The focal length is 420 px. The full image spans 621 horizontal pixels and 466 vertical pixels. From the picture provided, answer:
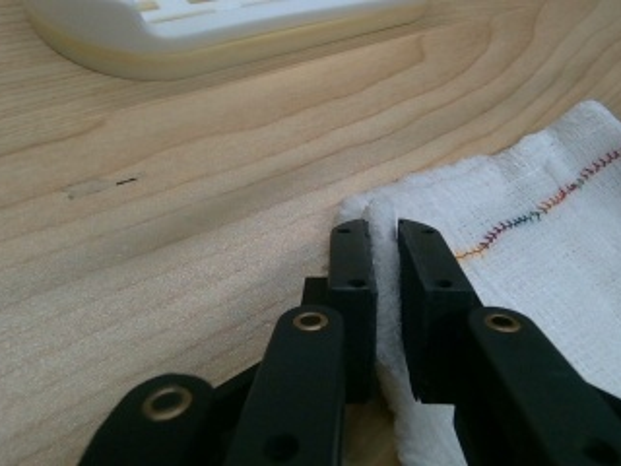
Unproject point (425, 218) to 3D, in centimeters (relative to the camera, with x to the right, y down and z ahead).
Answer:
(3.1, -0.4, 11.2)

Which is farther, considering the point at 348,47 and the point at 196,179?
the point at 348,47

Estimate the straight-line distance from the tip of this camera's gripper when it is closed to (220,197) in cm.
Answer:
4.6

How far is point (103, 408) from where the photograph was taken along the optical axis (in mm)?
85

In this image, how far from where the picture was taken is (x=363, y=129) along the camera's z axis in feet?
0.467

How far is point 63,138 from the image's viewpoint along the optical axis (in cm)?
11.5

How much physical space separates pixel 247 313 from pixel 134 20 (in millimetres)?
85

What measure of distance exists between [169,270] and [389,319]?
5.3 cm

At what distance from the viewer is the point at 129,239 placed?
10.4 centimetres

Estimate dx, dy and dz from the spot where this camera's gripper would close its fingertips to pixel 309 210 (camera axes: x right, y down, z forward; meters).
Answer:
(-0.018, -0.013, 0.009)

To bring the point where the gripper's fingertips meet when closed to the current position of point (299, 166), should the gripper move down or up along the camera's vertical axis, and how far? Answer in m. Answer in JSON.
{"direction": "up", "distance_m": 0.027}

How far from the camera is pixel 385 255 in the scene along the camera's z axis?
9.2 cm

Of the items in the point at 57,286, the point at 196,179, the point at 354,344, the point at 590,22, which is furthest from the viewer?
the point at 590,22

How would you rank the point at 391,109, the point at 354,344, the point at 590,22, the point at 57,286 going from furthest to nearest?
the point at 590,22
the point at 391,109
the point at 57,286
the point at 354,344

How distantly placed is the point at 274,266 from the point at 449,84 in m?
0.112

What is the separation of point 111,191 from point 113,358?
43 mm

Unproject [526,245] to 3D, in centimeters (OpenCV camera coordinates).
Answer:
(6.1, 0.4, 11.4)

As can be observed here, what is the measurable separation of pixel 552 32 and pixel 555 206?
0.141 meters

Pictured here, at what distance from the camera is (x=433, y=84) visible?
165mm

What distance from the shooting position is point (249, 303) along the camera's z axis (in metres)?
0.102

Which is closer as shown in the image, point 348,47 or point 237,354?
point 237,354

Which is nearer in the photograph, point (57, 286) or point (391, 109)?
point (57, 286)

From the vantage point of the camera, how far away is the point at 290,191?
12.2 cm

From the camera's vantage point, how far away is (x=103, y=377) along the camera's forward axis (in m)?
0.088

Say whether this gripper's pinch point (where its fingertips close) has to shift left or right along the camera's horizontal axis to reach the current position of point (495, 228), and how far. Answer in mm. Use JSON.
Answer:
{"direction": "right", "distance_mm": 35}

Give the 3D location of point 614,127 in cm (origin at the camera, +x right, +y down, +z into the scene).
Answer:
(11.8, -4.1, 15.5)

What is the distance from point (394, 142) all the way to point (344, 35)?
0.054m
